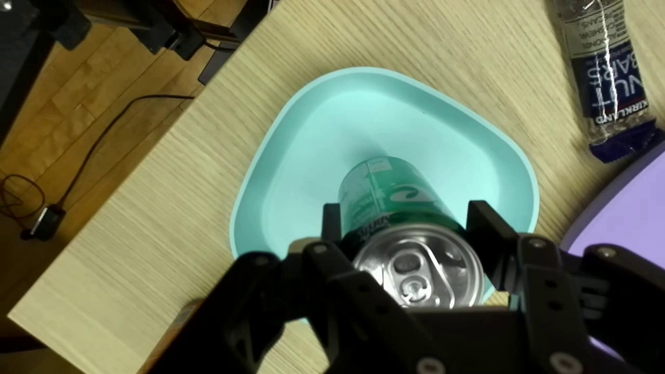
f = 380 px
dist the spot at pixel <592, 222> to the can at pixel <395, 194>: 7.2 inches
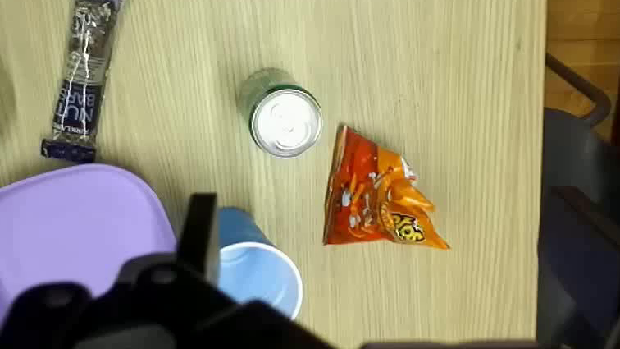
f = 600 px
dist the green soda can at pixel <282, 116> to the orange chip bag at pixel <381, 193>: 5.9 inches
